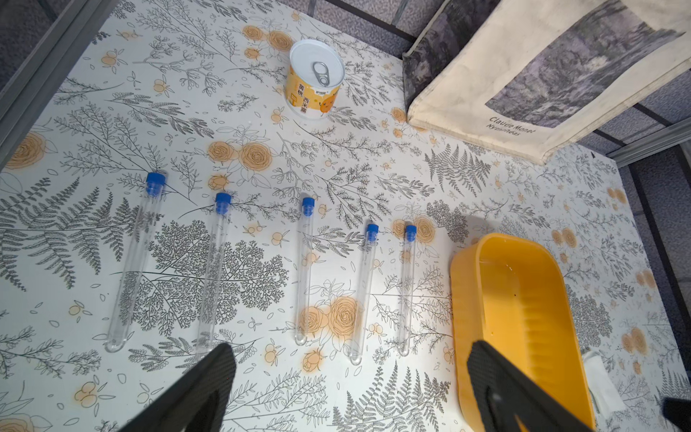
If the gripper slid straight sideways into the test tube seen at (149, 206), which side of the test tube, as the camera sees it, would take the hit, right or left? Right
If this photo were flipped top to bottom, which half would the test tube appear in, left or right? Left
